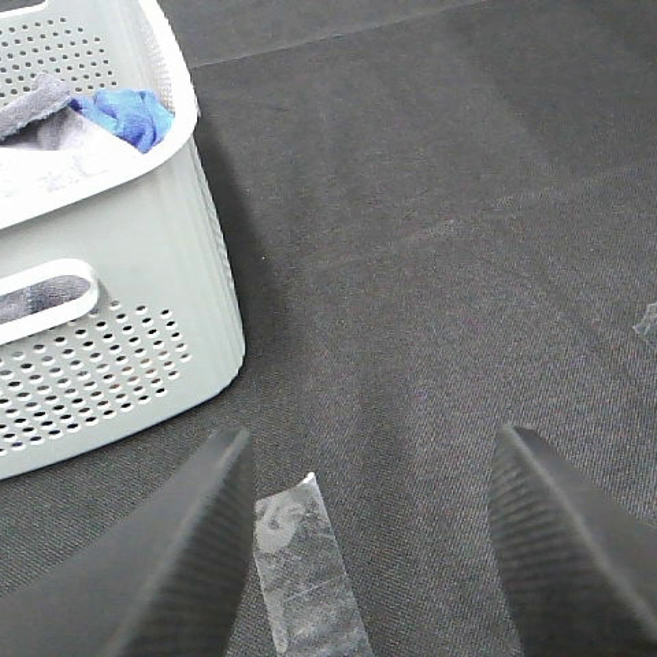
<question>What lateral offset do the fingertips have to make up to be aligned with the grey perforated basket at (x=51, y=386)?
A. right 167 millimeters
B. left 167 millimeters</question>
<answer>B. left 167 millimeters</answer>
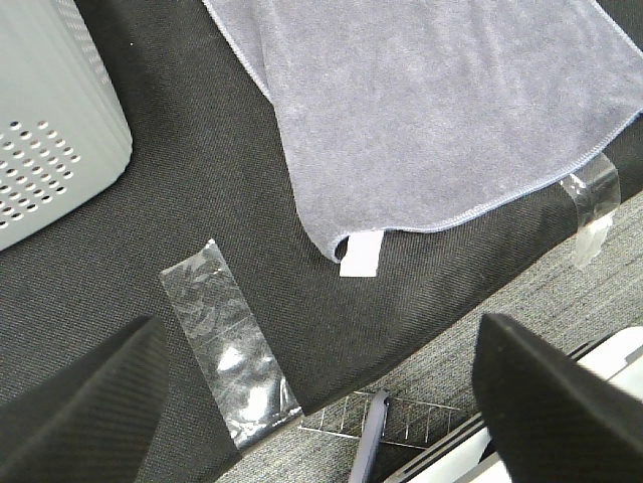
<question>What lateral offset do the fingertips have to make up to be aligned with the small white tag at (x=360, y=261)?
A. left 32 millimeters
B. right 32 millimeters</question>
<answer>B. right 32 millimeters</answer>
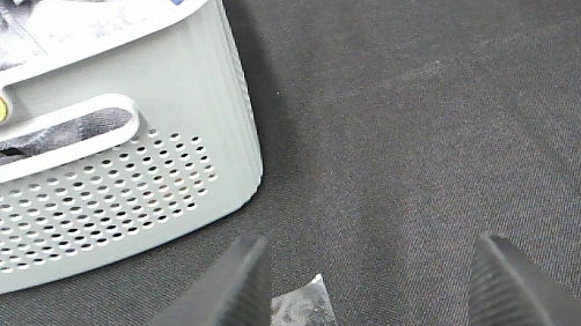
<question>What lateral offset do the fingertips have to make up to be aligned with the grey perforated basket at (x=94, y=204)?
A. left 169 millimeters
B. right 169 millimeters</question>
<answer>A. left 169 millimeters</answer>
